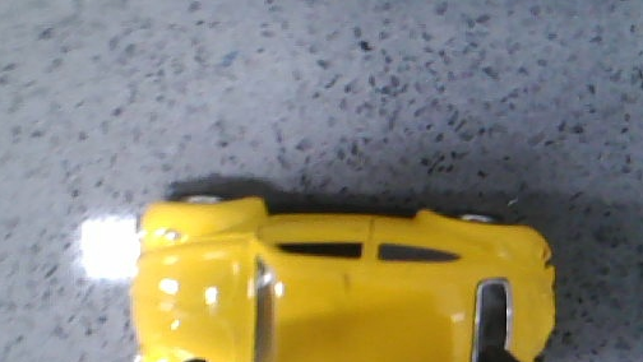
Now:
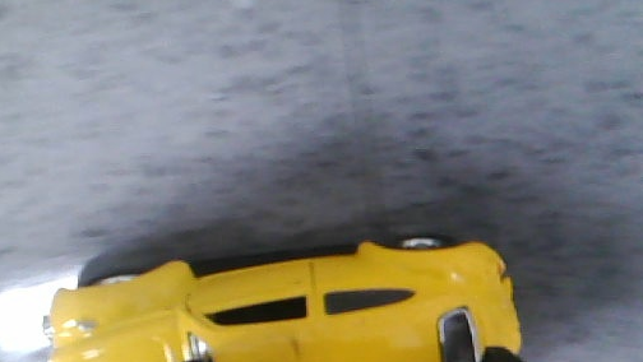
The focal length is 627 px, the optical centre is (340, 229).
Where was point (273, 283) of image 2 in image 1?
moved
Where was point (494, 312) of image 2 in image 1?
moved
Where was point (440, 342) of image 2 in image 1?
moved
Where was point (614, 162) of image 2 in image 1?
out of view
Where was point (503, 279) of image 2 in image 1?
moved
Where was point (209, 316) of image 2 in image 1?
moved
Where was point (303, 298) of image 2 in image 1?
moved
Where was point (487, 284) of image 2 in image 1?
moved
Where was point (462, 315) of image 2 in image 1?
moved
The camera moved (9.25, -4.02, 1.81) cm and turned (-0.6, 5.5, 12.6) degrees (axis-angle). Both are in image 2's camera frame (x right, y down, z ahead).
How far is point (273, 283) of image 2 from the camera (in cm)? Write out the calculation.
Same point in image 1: it moved, so can't triangulate
Depth by eye ≈ 12.1 cm
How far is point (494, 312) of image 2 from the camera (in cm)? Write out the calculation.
Same point in image 1: it moved, so can't triangulate
Depth by eye ≈ 12.3 cm
